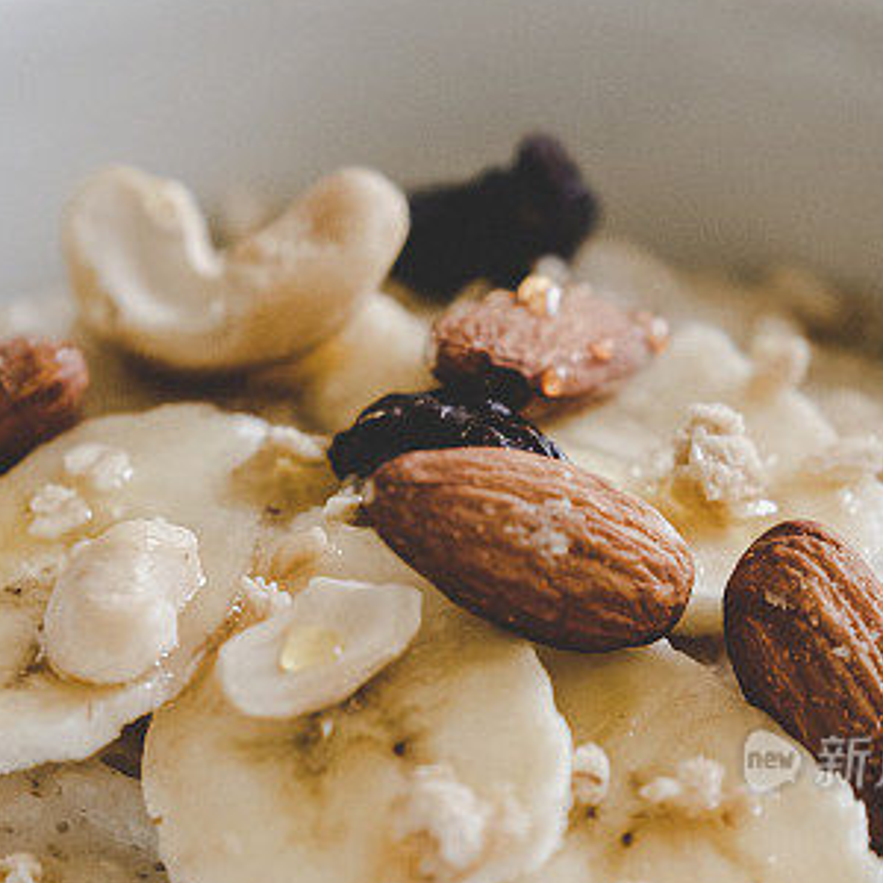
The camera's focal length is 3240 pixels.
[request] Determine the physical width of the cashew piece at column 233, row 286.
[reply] Looks like 0.6 in.
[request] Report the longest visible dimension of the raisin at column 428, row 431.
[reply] Probably 0.6 in.
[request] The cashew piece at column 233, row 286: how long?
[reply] That's around 0.9 in.
